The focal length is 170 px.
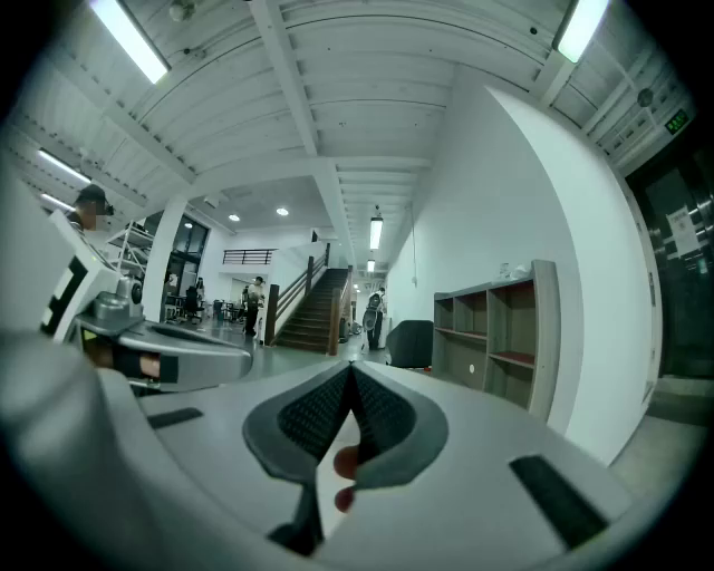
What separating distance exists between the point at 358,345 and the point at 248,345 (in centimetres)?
249.9

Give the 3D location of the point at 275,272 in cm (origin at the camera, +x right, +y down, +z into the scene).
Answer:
(-183.3, -20.8, 359.3)

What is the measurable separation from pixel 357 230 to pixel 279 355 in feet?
9.405

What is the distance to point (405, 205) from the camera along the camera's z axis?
256.0 cm

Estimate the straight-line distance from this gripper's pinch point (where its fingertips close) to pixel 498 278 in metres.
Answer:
0.763

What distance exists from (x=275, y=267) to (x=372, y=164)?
115.44 inches

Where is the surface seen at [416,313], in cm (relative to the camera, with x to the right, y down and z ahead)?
(79.3, 42.0, 209.9)

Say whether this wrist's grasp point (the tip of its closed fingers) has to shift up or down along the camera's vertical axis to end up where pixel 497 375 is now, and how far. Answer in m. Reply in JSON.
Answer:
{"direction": "down", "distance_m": 0.345}

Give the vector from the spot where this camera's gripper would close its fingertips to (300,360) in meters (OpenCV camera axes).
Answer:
(-0.880, 1.219, 2.381)

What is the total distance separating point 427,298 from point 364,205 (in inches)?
72.03

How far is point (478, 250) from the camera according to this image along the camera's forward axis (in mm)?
852

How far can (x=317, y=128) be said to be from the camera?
1305 millimetres

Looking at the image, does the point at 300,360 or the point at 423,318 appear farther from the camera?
the point at 300,360

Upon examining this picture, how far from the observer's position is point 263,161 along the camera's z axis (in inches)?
60.43

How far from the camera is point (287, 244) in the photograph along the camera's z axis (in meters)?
5.019

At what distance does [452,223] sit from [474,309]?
2.251ft

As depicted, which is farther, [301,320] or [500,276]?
[301,320]

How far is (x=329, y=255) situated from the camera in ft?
17.583

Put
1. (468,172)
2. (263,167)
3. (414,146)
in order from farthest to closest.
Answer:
(263,167), (414,146), (468,172)

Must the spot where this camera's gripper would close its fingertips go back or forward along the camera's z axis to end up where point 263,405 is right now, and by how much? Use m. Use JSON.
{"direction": "back", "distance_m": 0.058}

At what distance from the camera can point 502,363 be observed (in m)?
0.541

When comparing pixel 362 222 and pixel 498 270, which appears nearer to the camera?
pixel 498 270

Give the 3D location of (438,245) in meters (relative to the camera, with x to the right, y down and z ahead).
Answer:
(0.765, -0.331, 1.437)

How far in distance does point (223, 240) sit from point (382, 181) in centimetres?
634.6

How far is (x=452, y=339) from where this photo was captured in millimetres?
1092

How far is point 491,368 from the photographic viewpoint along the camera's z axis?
1.782ft

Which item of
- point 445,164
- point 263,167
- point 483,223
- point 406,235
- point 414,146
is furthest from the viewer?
point 406,235
